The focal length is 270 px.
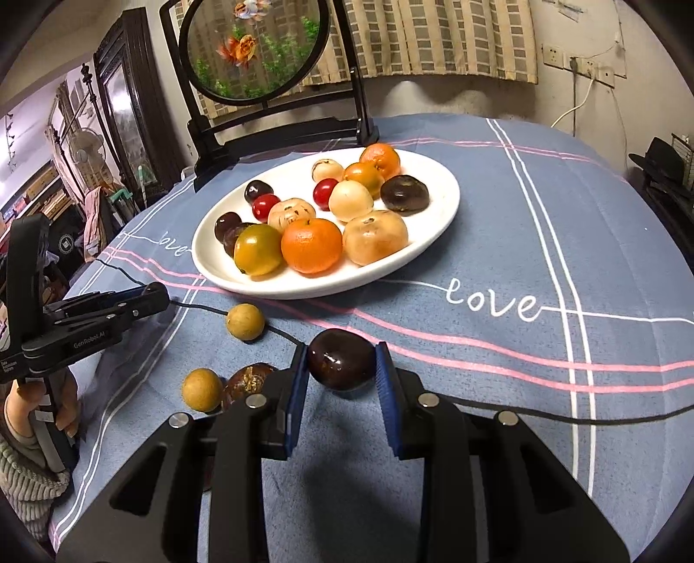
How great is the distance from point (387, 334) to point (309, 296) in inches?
2.07

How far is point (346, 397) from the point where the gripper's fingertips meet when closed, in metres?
0.02

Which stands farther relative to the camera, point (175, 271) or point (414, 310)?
point (175, 271)

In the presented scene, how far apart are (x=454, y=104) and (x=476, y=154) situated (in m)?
0.72

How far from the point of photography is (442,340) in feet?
0.47

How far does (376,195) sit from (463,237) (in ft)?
0.32

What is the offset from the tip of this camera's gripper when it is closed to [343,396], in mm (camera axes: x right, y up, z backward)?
(-1, -23, -3)

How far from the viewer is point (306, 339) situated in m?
0.16

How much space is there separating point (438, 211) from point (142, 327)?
29.7 centimetres

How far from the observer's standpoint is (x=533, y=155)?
0.26 metres

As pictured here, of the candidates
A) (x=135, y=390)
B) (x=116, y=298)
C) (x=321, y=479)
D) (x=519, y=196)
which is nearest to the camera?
(x=321, y=479)

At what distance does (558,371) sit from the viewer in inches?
4.11

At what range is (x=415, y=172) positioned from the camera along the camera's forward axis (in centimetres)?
26.4

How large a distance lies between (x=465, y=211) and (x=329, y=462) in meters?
0.22

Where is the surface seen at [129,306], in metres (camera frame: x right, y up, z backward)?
(-0.165, -0.019, -0.156)

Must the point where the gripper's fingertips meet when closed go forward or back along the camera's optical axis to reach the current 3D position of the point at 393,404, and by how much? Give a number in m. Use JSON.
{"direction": "back", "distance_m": 0.051}

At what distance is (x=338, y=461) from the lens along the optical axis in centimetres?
10.7

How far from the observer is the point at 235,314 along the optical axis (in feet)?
0.54

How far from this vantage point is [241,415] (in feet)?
0.22

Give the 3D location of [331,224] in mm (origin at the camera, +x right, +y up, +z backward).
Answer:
(-9, 41, -184)

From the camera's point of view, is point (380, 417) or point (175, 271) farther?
point (175, 271)

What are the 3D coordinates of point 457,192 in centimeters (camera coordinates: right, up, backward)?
(9.0, 7.2, -19.0)

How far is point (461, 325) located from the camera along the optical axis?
0.473 ft

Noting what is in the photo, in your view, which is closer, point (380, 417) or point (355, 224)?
point (380, 417)

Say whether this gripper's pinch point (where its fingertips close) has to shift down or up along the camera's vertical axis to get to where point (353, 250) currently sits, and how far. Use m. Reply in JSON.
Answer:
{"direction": "up", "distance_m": 0.057}

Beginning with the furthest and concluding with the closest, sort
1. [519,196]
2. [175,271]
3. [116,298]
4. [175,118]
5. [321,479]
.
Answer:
1. [175,118]
2. [175,271]
3. [519,196]
4. [116,298]
5. [321,479]

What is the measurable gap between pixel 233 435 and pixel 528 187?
308mm
